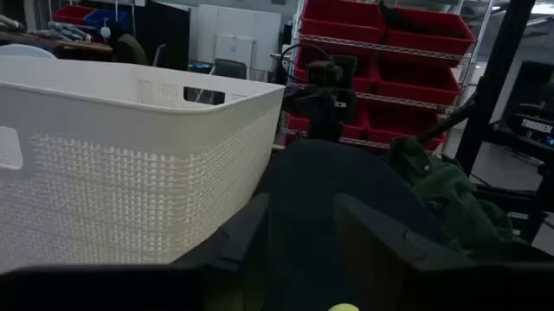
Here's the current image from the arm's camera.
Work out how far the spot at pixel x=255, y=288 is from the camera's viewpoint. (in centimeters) approx. 7.5 centimeters
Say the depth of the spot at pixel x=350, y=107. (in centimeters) approx. 55.0 centimeters
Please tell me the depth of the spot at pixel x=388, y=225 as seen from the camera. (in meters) approx. 0.078 meters
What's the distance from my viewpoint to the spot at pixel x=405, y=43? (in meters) approx. 2.029 meters
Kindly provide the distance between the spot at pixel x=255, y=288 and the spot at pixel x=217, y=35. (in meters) approx. 4.438 meters
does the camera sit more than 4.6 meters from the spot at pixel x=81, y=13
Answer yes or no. no
